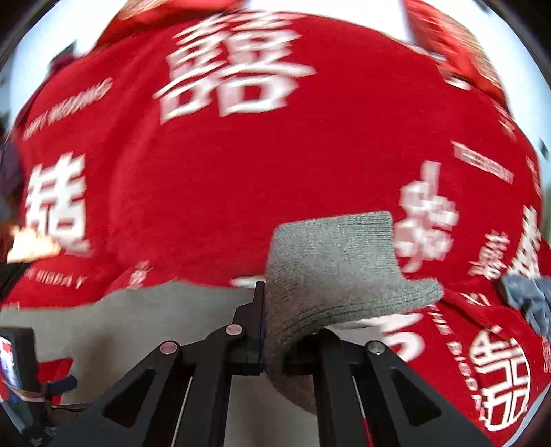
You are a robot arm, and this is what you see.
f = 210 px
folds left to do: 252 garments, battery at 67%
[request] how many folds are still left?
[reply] 252 garments
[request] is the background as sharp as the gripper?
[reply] No, the background is noticeably blurrier than the gripper.
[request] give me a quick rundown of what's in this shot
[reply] A black two-fingered gripper is at the bottom with a piece of fabric bunched up at its tips. Behind it, a large cloth printed with big characters is spread out, with more plain fabric lying on it. Some blurry items sit around the left and right edges.
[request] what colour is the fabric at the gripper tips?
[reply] Grey
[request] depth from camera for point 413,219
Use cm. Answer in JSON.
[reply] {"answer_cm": 31.4}
